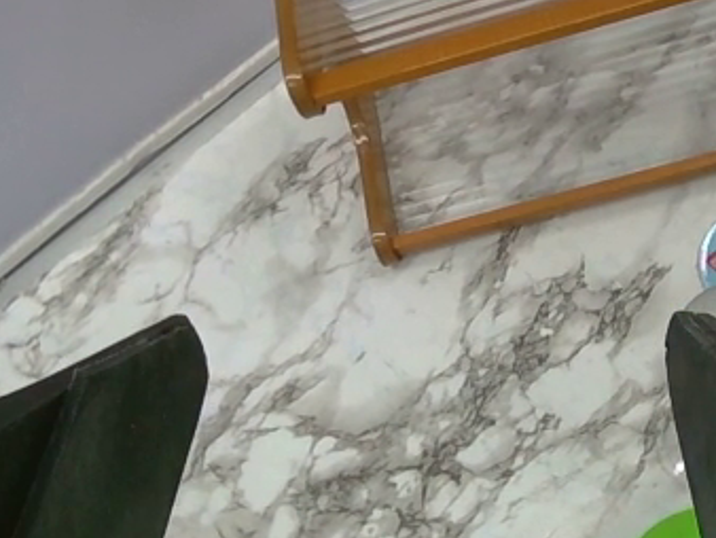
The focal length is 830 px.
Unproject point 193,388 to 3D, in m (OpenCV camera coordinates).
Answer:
(-0.028, 0.021, 0.150)

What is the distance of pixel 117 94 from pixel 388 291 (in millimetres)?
266

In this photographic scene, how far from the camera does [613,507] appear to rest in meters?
0.486

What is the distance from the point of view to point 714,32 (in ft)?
1.868

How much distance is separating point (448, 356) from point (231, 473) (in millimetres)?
164

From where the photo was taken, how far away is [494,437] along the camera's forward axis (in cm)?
52.5

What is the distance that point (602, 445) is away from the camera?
50.0 cm

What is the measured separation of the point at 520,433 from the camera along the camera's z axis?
520mm

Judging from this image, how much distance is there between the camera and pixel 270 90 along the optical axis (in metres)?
0.686

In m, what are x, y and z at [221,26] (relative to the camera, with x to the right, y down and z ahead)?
(-0.106, -0.192, 0.668)

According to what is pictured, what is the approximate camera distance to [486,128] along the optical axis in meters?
0.605

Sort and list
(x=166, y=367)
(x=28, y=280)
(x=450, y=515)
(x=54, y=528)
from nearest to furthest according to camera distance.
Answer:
(x=54, y=528) < (x=166, y=367) < (x=450, y=515) < (x=28, y=280)

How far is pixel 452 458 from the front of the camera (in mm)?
530

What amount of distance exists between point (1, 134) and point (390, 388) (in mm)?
338

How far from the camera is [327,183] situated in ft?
2.079

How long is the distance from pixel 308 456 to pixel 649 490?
8.67 inches

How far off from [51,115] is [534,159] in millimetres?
358

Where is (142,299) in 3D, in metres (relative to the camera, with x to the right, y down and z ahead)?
(-0.158, 0.022, 0.651)

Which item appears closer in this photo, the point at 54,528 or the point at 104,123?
the point at 54,528

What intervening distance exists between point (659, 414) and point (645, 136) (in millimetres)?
195

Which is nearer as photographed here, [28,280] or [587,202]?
[587,202]

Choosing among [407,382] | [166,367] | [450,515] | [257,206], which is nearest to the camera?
[166,367]

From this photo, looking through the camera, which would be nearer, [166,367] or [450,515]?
[166,367]
